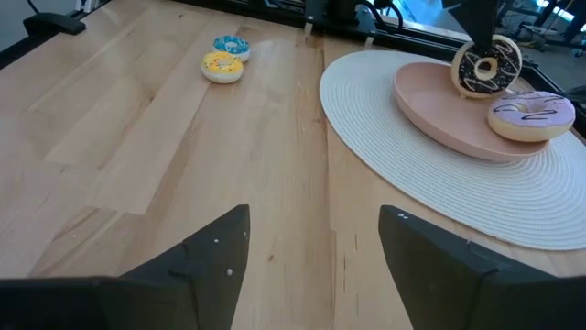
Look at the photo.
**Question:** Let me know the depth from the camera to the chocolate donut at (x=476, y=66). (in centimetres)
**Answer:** 38.6

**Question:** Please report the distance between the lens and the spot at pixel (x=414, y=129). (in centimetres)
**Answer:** 34.9

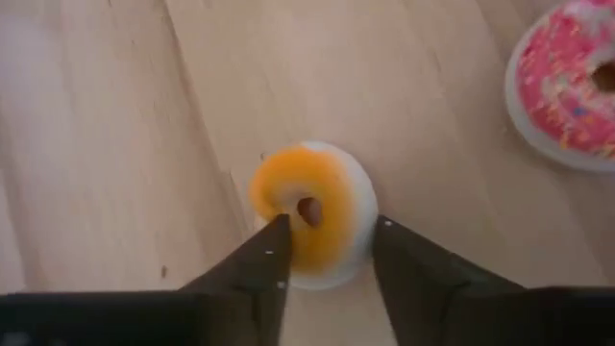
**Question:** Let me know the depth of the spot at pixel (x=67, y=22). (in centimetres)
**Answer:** 15.9

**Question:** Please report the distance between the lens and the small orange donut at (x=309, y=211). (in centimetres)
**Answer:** 10.6

